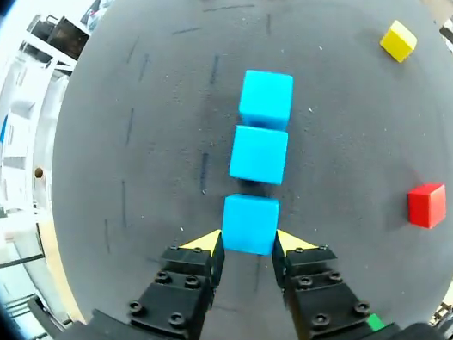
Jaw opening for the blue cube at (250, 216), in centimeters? 3.1
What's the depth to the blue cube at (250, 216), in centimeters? 9.8
